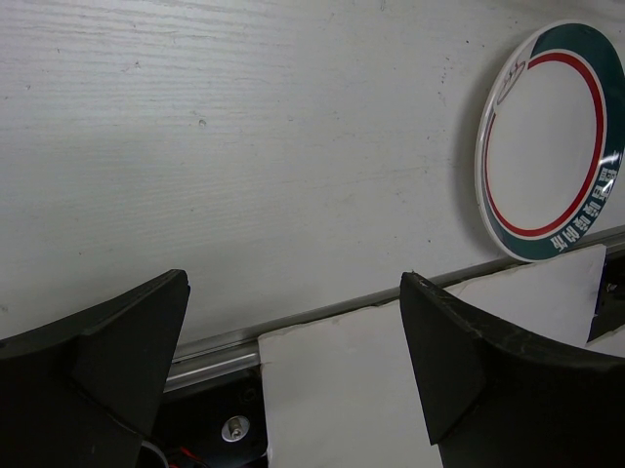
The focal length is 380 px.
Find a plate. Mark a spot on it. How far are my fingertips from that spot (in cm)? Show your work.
Where the fingertips would meet: at (291, 280), depth: about 14.9 cm
Plate: at (550, 146), depth: about 34.8 cm
Forward = object depth - fingertip depth = 34.8 - 14.9 = 19.9 cm
Right of the fingertips: about 23.0 cm
Down from the fingertips: about -10.0 cm
Total distance = sqrt(forward^2 + right^2 + down^2) = sqrt(19.9^2 + 23.0^2 + (-10.0)^2) = 32.0 cm
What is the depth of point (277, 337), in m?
0.260
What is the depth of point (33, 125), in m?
0.180
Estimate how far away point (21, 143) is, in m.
0.180
